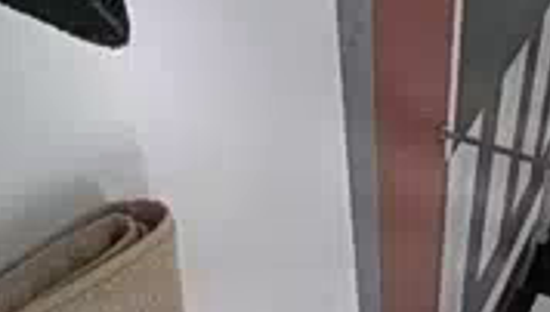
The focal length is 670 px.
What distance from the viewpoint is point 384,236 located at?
3.26m

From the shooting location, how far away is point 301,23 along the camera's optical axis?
46.6cm

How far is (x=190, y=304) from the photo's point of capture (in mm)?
451

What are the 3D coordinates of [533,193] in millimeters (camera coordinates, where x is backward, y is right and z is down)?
(-6615, 2670, 378)

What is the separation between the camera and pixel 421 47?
116.26 inches

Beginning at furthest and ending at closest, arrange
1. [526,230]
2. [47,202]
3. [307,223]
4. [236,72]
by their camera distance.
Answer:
1. [526,230]
2. [307,223]
3. [236,72]
4. [47,202]

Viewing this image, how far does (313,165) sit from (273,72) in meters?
0.11

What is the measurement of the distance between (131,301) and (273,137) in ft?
0.54

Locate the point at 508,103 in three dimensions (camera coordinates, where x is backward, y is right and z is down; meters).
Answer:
(-4.498, 1.623, -0.371)

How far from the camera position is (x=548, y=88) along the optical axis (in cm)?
553.3

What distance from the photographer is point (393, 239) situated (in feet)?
11.15

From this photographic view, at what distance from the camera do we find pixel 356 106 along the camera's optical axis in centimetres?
256.2

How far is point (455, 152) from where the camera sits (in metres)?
3.80

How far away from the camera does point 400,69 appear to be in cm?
282.9

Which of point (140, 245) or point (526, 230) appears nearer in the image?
point (140, 245)

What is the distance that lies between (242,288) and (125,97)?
0.21 meters

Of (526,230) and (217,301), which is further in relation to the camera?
(526,230)

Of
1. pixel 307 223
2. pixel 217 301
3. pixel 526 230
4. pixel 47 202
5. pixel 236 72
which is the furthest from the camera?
pixel 526 230

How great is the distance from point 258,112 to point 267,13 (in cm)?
6.5

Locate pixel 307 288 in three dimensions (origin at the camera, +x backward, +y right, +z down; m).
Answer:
(-0.603, 0.031, 0.120)

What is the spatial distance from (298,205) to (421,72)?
262.3 centimetres

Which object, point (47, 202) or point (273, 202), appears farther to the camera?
point (273, 202)

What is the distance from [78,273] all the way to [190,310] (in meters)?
0.13
